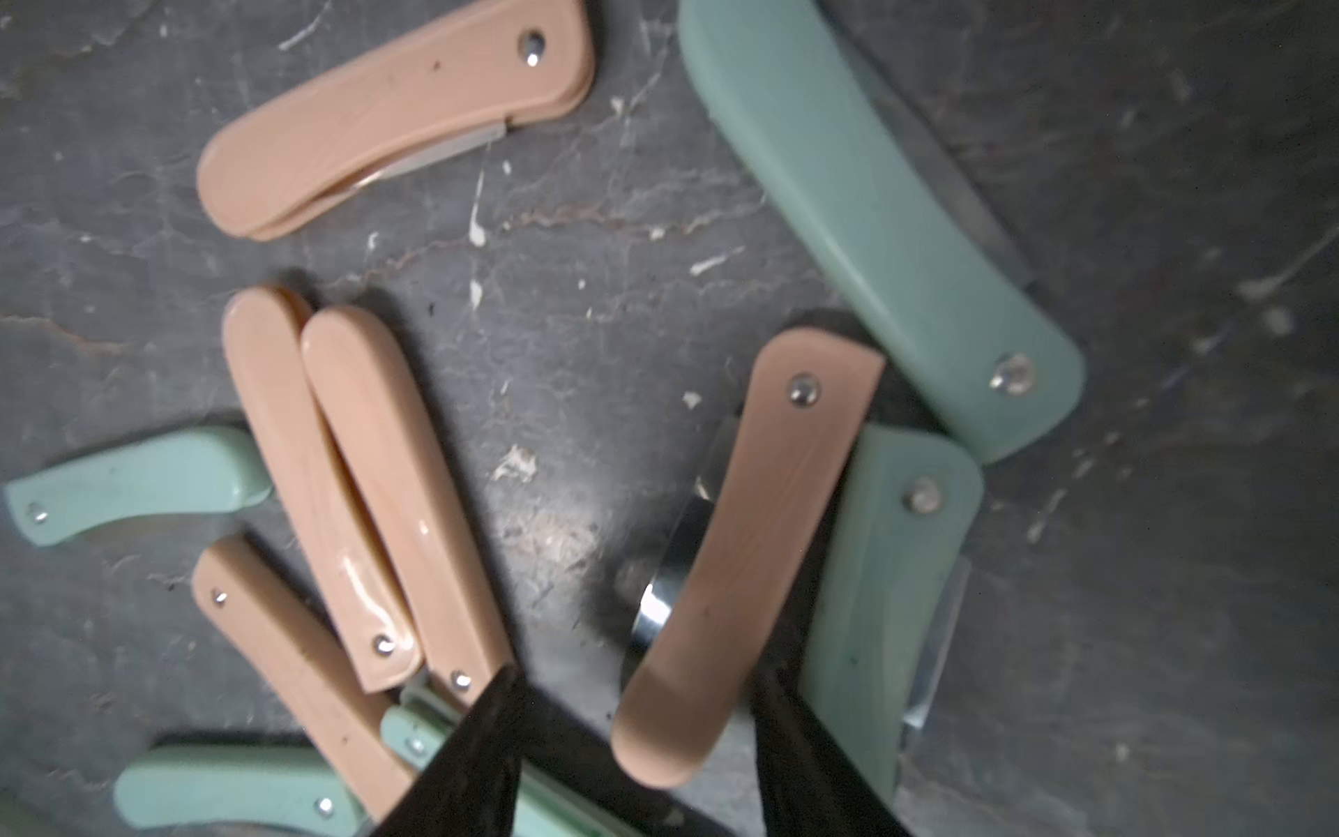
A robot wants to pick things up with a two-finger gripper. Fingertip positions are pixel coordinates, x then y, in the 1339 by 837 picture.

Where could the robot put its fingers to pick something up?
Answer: [[659, 551], [803, 632]]

